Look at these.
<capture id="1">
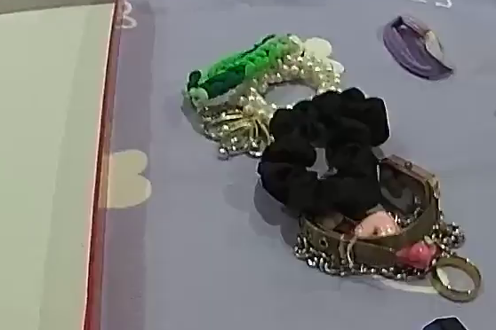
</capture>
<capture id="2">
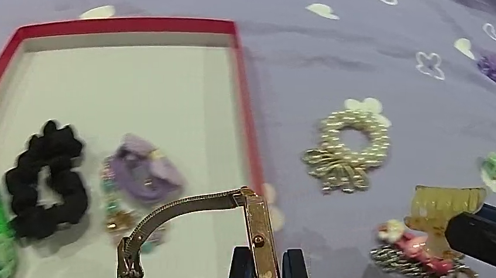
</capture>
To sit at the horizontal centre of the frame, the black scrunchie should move right.
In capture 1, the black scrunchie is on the right.
